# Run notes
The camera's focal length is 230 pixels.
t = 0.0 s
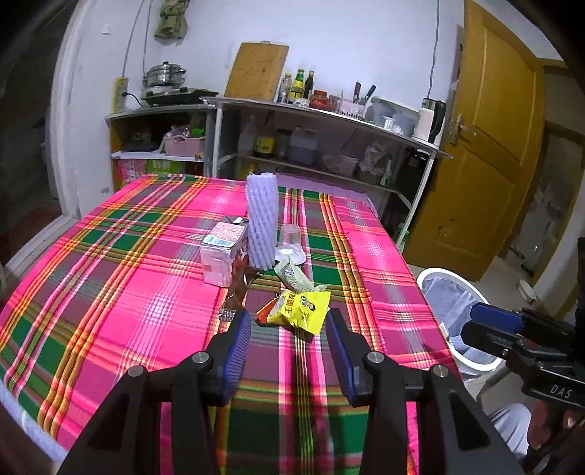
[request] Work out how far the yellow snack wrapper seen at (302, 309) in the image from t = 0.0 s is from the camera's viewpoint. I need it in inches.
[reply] 7.6 inches
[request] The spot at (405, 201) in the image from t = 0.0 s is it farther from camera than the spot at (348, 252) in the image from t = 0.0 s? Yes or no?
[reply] Yes
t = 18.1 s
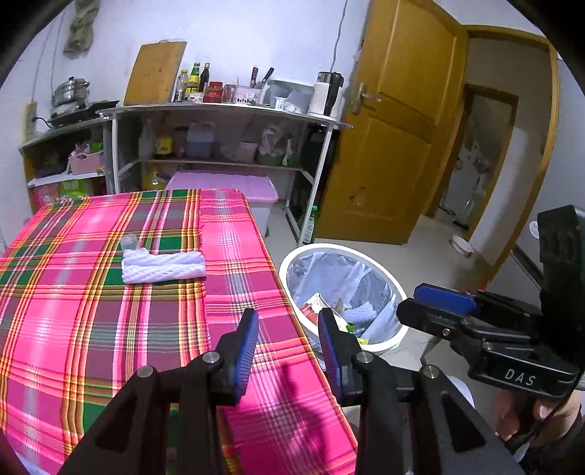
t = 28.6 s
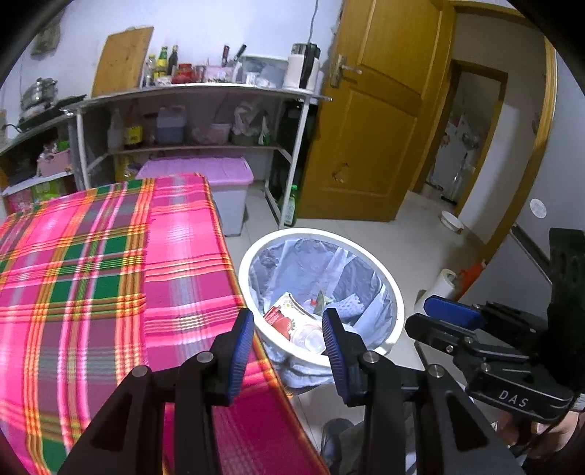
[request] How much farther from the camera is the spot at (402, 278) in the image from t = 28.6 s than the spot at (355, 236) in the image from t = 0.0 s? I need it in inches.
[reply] 29.0 inches
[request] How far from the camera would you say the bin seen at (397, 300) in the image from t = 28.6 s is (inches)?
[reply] 12.1 inches
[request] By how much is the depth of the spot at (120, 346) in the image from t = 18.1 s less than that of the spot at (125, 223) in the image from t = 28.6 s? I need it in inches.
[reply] 4.1 inches
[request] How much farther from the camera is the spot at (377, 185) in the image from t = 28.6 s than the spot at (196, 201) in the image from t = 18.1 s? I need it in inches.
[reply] 35.2 inches
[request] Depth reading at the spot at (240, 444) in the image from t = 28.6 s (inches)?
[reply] 4.6 inches
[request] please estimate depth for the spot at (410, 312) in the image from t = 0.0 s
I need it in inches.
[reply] 9.9 inches
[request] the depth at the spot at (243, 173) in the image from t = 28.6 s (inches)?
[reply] 37.0 inches
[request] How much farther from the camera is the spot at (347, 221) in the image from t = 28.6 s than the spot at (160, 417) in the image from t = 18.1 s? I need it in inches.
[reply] 55.1 inches
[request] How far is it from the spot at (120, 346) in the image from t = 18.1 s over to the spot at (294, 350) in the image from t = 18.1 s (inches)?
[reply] 7.3 inches
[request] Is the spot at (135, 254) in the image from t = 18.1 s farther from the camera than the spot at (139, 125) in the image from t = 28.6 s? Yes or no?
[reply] No
